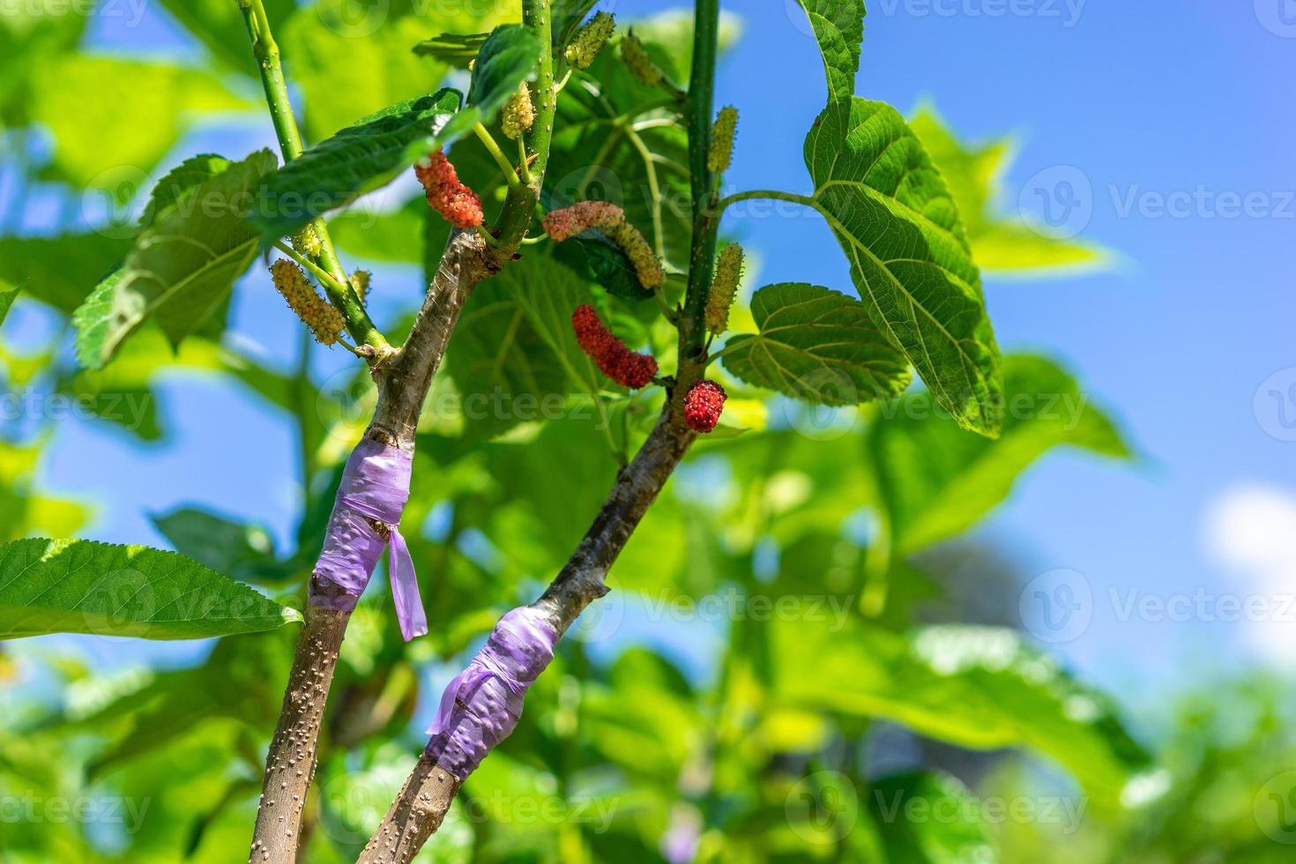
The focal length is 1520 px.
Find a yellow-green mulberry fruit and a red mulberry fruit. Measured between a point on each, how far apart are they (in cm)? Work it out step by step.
Yellow-green mulberry fruit: at (306, 301), depth ~ 37.8 cm
Red mulberry fruit: at (611, 351), depth ~ 42.9 cm
Gap in the image plane ~ 7.5 cm
Depth gap = 42.9 - 37.8 = 5.1 cm
Straight-line distance = sqrt(gap in the image plane**2 + depth gap**2) = sqrt(7.5**2 + 5.1**2) = 9.1 cm
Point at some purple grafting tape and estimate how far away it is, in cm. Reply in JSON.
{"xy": [366, 544], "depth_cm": 38.3}
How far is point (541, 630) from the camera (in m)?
0.390
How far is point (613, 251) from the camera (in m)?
0.434
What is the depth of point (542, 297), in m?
0.486
